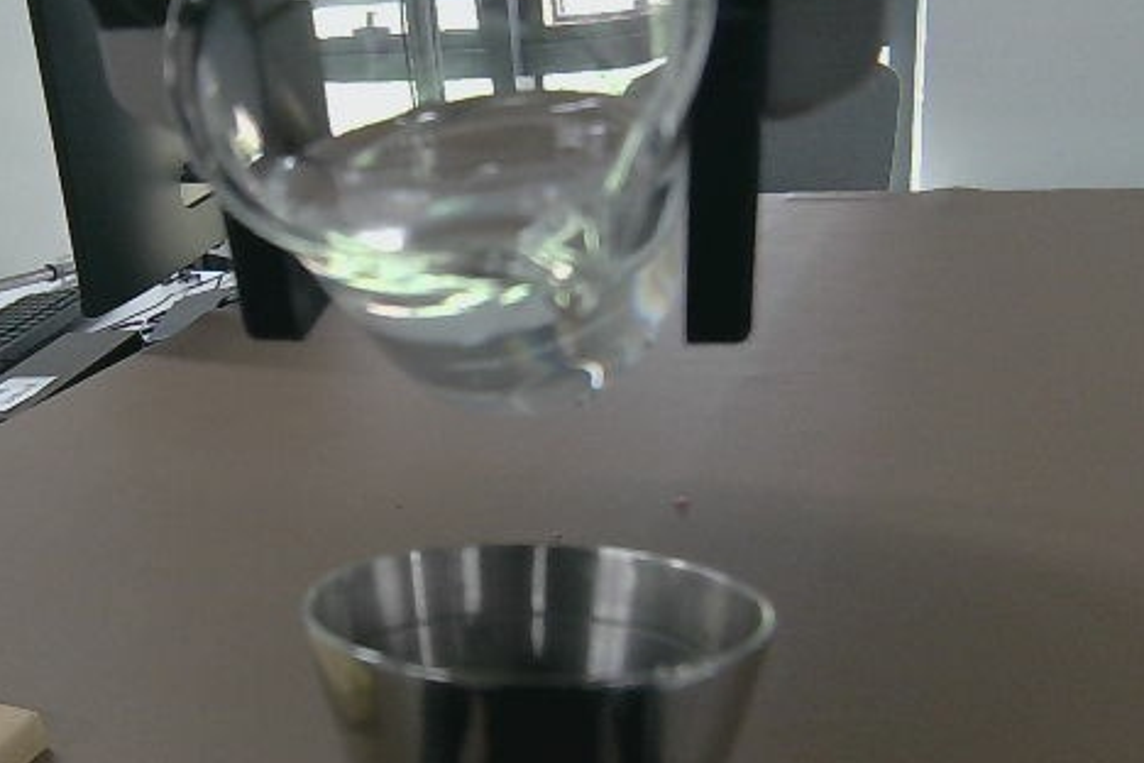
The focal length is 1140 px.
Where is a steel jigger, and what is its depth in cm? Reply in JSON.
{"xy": [541, 747], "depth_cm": 9.8}
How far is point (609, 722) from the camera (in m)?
0.097
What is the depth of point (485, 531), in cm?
57.9
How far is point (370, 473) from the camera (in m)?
0.662
